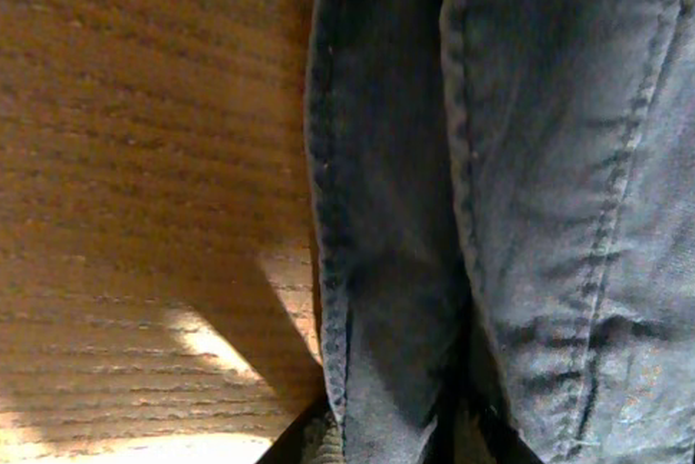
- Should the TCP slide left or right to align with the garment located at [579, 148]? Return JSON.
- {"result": "right"}
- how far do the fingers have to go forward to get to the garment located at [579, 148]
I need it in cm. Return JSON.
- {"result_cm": 1.0}
